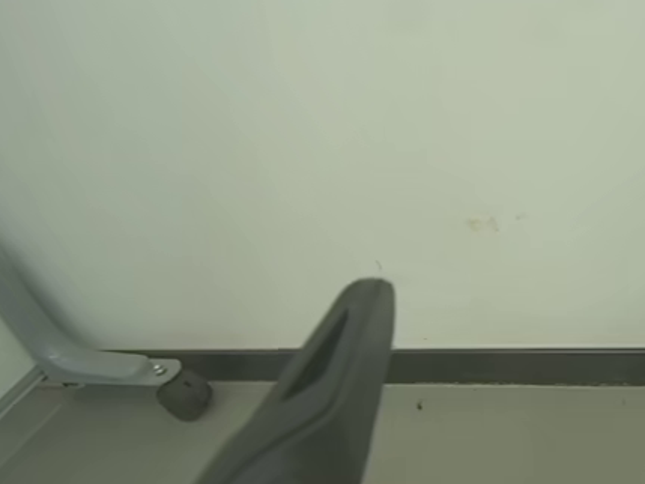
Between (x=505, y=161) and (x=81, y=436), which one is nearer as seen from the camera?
(x=505, y=161)

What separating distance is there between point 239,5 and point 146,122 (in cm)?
18.1

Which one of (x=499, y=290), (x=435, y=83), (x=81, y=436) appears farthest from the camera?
(x=81, y=436)

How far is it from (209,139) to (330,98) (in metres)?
0.147

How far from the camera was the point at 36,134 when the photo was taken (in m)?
0.881

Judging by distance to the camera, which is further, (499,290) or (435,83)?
(499,290)

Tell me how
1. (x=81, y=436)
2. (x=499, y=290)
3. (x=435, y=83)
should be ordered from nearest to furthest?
1. (x=435, y=83)
2. (x=499, y=290)
3. (x=81, y=436)

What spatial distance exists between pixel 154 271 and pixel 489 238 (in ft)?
1.370

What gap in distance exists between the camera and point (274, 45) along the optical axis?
67.7cm

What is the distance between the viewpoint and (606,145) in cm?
56.9

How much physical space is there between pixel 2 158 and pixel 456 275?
20.18 inches

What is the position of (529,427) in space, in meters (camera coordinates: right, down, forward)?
(0.198, 0.187, 0.707)

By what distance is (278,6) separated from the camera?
65.2 cm

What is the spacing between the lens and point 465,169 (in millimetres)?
651

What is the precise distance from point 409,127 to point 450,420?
31.3cm

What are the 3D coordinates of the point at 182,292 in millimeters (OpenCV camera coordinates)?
(-152, 60, 929)

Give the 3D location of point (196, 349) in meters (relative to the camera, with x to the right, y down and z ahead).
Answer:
(-0.148, 0.134, 0.987)

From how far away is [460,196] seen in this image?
26.41 inches

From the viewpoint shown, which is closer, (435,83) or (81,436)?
(435,83)

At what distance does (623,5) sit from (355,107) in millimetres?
253

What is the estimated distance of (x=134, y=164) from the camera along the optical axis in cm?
84.0

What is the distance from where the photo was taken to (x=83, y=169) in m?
0.878

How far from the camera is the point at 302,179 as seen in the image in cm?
74.7
